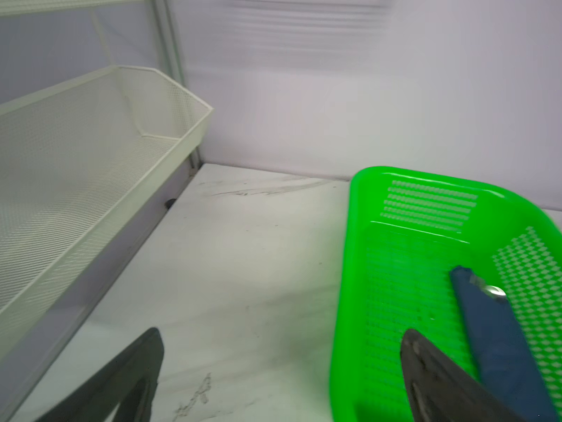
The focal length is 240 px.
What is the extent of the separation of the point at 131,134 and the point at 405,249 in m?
0.462

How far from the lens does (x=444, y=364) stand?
7.2cm

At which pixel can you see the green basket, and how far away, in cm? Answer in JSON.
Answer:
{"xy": [352, 263], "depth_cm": 26.1}

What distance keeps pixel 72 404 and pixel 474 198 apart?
0.480m

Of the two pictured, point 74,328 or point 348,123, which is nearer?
point 74,328

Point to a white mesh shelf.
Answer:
(62, 164)

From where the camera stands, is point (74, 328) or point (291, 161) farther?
point (291, 161)

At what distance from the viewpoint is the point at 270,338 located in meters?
0.303

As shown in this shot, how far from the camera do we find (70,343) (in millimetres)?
302

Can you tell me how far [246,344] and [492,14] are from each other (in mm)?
565

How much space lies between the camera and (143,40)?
1.345 feet

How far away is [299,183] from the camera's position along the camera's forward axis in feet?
1.728

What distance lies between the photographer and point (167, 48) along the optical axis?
45.1cm

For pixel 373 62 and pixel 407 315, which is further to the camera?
pixel 373 62

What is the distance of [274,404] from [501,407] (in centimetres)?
25.5

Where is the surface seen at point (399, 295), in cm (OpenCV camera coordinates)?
(17.1, 11.3, 34.0)

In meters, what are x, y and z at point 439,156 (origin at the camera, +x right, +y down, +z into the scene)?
(0.332, -0.107, 0.490)

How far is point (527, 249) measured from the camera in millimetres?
325

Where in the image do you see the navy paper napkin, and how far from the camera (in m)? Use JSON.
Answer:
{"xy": [493, 339], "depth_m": 0.286}

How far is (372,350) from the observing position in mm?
292

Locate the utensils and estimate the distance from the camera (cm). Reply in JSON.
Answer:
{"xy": [493, 291], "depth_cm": 33.1}
